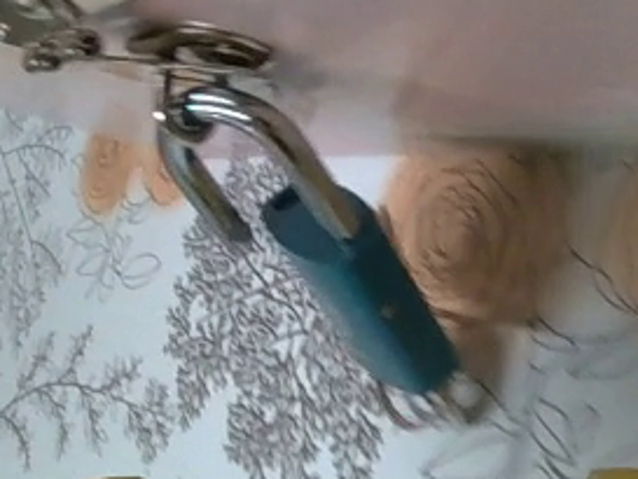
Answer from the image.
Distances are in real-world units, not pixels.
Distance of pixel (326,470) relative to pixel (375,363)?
0.038 metres

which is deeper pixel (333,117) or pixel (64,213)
Pixel (64,213)

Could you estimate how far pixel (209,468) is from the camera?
0.187 metres

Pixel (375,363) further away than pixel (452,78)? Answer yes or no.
Yes

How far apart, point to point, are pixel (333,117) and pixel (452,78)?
0.033 metres

